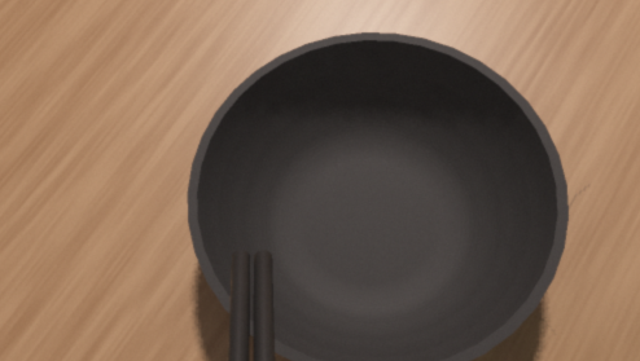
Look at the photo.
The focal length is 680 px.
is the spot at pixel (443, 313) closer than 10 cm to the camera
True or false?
False
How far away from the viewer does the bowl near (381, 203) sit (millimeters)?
227 mm
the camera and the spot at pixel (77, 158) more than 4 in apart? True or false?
True
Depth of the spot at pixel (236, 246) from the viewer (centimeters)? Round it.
21 cm
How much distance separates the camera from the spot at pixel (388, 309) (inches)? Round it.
8 in
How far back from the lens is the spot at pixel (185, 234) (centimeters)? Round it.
23 cm
